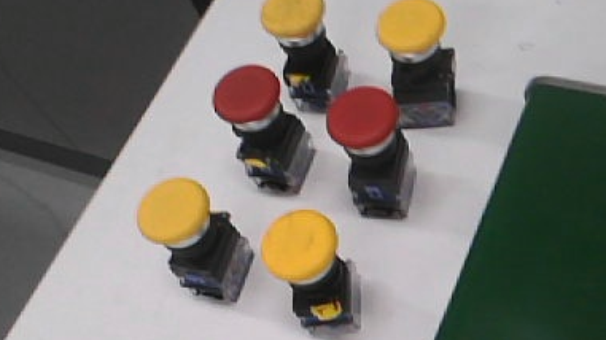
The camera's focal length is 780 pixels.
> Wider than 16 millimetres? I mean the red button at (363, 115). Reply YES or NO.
YES
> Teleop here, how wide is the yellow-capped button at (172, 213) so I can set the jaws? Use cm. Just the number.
3.8
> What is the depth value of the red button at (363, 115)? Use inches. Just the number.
15.7
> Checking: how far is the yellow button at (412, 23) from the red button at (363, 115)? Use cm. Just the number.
6.4
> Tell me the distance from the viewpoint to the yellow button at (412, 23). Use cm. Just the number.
42.2
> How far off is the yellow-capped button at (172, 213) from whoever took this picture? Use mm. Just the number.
394
